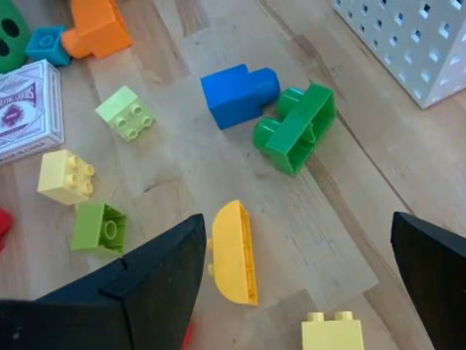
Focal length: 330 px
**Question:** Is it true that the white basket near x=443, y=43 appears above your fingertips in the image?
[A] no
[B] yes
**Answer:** B

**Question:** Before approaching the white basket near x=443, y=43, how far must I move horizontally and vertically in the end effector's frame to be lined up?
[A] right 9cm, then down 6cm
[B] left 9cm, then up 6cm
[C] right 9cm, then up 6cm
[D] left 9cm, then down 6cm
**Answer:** C

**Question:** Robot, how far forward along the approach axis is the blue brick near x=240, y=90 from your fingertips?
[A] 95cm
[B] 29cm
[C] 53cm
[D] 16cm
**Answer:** D

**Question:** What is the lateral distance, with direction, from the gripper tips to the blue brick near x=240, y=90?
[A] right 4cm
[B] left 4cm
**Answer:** B

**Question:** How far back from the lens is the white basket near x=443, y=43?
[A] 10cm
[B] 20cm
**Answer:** B

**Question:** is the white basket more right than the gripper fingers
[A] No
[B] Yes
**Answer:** B

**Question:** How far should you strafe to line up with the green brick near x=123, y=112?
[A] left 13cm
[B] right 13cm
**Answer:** A

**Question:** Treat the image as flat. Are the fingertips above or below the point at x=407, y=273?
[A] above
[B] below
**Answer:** A

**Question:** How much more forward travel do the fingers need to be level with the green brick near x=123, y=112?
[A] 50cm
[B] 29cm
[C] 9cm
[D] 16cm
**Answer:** D

